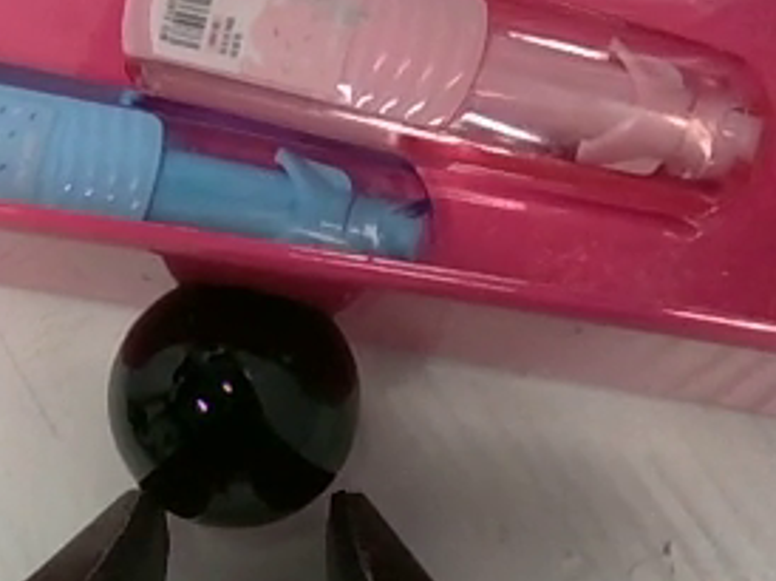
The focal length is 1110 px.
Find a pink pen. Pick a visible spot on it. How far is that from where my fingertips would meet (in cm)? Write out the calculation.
Where the fingertips would meet: pixel (242, 520), depth ≈ 14.9 cm
Pink pen: pixel (247, 26), depth ≈ 14.6 cm
Ahead = object depth - fingertip depth = 14.6 - 14.9 = -0.3 cm
Right of the fingertips ≈ 0.1 cm
Down from the fingertips ≈ -6.5 cm
Total distance = √(ahead² + right² + down²) = √((-0.3)² + 0.1² + (-6.5)²) = 6.5 cm
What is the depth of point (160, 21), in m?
0.15
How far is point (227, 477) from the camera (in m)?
0.13
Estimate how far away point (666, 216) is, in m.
0.15
